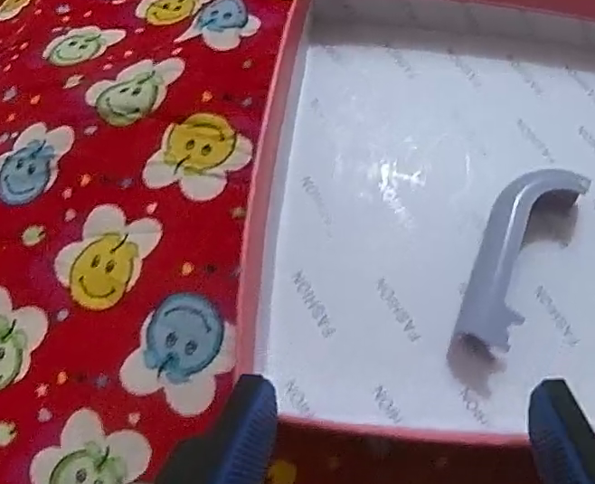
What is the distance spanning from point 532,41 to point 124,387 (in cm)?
21.1

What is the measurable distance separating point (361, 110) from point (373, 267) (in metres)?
0.06

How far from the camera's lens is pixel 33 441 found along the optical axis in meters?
0.16

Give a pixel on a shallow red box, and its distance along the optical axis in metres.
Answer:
(278, 136), 0.180 metres

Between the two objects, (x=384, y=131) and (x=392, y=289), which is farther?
(x=384, y=131)

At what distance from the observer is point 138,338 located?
0.574 ft

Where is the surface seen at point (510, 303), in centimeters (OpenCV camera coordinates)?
(6.8, 2.0, 16.8)

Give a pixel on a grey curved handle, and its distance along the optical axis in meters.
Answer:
(505,263), 0.157 meters

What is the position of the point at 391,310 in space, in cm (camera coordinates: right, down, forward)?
(2.9, 2.2, 17.1)

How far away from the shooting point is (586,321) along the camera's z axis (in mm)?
164

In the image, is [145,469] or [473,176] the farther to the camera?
[473,176]

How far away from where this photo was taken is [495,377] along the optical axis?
0.523ft

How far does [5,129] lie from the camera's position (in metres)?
0.22

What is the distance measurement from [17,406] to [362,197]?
139 millimetres

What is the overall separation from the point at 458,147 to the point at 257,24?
0.357 feet

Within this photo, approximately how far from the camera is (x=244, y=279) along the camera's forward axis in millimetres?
145

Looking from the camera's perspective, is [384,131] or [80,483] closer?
[80,483]

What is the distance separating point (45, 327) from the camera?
0.586 feet

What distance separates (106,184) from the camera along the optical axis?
7.86 inches
